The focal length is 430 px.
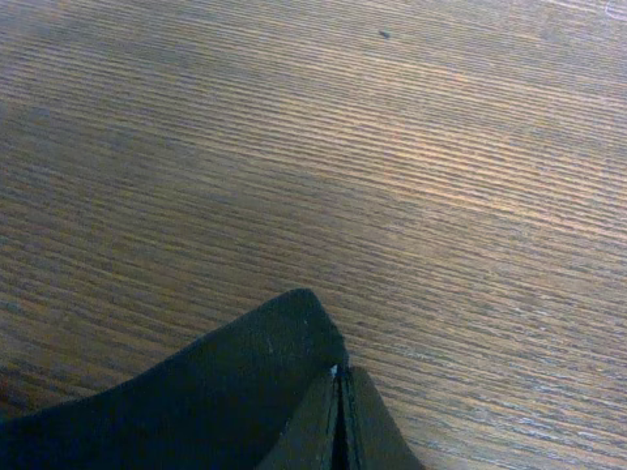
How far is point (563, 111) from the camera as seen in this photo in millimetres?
161

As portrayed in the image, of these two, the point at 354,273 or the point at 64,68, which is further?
the point at 64,68

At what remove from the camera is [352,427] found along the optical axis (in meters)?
0.066

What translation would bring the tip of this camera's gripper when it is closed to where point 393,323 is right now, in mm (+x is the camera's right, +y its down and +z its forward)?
(20, -7, 38)

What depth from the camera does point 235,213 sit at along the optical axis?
0.482 ft

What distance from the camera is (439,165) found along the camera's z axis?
6.03 inches

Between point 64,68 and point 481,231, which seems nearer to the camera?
point 481,231

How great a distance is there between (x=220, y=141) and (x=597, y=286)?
0.141 m

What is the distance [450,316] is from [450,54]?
0.109 m

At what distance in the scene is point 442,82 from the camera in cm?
16.6

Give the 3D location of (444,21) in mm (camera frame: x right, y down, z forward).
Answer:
(57, -92, 178)

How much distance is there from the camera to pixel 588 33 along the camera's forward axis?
176mm

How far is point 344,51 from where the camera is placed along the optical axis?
0.172 m

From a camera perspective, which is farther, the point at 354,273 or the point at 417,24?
the point at 417,24

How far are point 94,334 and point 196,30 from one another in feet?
0.407

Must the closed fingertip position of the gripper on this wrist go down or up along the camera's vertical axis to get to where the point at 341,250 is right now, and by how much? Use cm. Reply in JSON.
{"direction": "up", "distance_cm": 3.0}

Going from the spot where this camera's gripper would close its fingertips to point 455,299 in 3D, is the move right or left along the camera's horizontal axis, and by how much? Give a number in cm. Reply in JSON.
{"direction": "right", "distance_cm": 4.1}

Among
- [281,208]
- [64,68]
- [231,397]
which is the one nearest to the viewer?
[231,397]

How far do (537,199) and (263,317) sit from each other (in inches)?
4.12

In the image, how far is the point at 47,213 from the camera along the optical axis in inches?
5.81

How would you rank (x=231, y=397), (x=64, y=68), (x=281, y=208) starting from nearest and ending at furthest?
(x=231, y=397) → (x=281, y=208) → (x=64, y=68)

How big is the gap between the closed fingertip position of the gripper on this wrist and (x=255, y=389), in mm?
41

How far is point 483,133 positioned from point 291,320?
0.328 ft

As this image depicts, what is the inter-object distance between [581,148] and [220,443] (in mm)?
162

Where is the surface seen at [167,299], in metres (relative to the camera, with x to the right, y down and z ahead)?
(-0.046, 0.020, 0.137)

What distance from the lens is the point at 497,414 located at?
123mm

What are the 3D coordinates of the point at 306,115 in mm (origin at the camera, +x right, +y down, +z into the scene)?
(-3, -45, 161)
